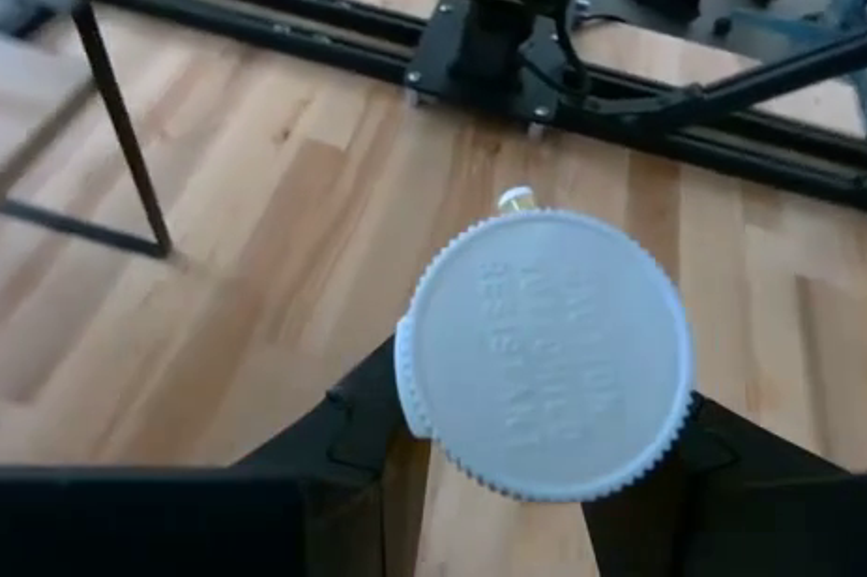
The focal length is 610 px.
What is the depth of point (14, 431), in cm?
31.4
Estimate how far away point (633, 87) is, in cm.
51.6
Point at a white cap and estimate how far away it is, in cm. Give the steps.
Position in the image: (543, 340)
Opposite edges: (416, 289), (682, 422)
Size in pixels = √((682 - 416)² + (422 - 289)²) = 297 px
True size ≈ 2.9 cm
Distance = focal length · true size / size in pixels = 610 · 2.9 / 297 = 6.0 cm
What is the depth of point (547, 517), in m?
0.325
